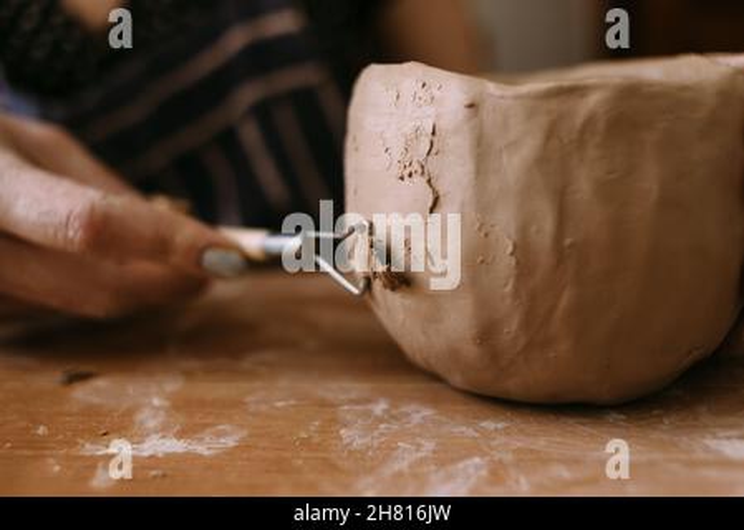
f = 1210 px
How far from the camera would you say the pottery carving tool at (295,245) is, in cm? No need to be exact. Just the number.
37
